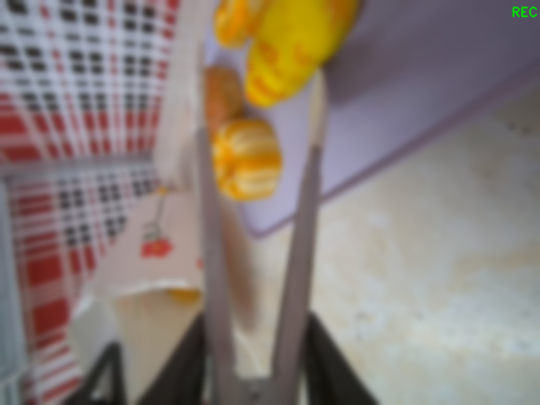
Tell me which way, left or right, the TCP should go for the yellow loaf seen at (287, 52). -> right
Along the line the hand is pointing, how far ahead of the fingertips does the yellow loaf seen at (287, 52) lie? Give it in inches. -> 4.9 inches
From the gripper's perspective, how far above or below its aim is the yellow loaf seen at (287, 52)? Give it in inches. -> up 4.0 inches
